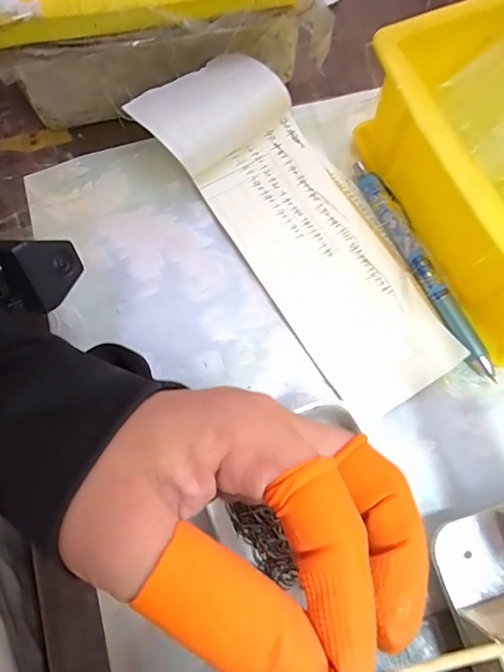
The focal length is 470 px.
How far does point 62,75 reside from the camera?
0.861ft

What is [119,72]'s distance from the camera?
271mm

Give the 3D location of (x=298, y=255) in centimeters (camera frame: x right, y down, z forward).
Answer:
(2.7, -4.7, 27.5)

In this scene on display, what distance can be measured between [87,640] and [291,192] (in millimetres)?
259

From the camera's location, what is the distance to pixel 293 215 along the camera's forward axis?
282mm

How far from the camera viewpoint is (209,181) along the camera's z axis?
0.932 ft

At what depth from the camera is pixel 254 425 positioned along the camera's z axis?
117 millimetres

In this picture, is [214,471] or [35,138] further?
[35,138]

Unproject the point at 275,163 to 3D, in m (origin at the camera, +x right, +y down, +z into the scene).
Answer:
(0.015, -0.105, 0.288)

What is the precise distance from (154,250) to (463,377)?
18.9 centimetres

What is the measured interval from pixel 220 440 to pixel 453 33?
0.246m

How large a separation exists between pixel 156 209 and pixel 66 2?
0.107 meters

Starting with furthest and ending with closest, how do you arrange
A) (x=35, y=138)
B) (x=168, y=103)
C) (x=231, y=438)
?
1. (x=35, y=138)
2. (x=168, y=103)
3. (x=231, y=438)

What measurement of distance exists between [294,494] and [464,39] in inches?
10.01

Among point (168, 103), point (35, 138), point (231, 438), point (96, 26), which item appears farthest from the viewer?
point (35, 138)

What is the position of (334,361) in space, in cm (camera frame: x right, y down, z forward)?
(4.5, 1.4, 25.6)

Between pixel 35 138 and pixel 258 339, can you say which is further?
pixel 35 138

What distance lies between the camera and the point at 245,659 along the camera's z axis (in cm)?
9.9

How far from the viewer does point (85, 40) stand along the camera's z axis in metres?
0.232

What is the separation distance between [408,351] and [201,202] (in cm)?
14.9

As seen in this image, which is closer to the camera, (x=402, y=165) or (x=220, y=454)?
(x=220, y=454)

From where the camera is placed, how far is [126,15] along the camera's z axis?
0.733 ft

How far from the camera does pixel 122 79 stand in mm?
276
